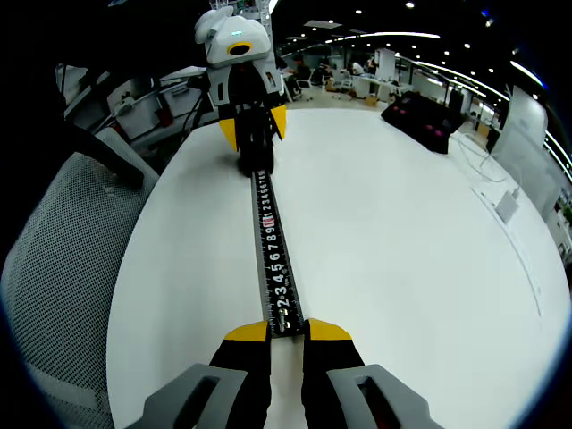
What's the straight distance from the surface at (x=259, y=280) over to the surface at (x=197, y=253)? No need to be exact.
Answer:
7 cm.
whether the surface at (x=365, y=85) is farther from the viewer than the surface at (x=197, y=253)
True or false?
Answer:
True.
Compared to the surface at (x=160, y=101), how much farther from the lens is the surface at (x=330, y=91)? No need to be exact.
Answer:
283 cm.
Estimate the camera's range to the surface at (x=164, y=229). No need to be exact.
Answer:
20 cm.
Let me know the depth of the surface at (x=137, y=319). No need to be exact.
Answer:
12 cm.
